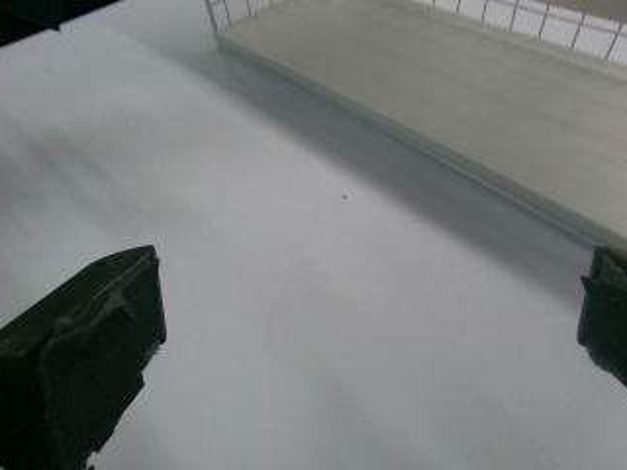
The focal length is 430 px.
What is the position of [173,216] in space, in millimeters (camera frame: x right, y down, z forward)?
(-87, -12, 268)

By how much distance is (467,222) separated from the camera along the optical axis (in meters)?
0.237

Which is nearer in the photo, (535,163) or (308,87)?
(535,163)

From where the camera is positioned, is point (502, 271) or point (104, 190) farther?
point (104, 190)

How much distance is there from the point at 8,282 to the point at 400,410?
0.228 metres

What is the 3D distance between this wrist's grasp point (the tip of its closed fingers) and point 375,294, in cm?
10.9

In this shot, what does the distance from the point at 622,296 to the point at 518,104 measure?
0.774 feet

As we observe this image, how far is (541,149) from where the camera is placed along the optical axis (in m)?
0.245

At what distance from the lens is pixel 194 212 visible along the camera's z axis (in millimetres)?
268

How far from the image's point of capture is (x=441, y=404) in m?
0.179

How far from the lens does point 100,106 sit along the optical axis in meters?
0.356

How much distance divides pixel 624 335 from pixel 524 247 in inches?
6.26

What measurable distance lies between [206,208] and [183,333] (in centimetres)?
8.4

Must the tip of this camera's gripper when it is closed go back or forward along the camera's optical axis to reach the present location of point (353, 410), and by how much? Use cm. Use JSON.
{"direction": "forward", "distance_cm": 7.1}

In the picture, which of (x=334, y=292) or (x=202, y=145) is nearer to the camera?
(x=334, y=292)

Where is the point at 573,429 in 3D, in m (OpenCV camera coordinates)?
(0.105, 0.079, 0.166)

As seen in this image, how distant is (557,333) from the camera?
0.191 m

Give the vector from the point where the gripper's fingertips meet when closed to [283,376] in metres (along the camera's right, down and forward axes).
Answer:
(-0.028, 0.059, 0.085)

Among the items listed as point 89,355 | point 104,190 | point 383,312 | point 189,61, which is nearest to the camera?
point 89,355

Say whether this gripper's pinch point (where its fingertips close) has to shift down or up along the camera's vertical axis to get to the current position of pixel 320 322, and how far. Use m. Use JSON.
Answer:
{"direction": "down", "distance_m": 0.037}

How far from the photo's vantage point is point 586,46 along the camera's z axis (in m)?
0.324

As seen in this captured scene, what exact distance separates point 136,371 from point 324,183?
20.6 centimetres

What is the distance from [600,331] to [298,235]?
0.180m

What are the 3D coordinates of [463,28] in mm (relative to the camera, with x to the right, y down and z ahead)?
(124, -170, 344)

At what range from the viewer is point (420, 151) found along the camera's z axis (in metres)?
0.276

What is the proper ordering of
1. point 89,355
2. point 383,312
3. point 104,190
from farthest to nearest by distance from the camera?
point 104,190
point 383,312
point 89,355

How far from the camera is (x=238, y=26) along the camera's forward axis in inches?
15.36
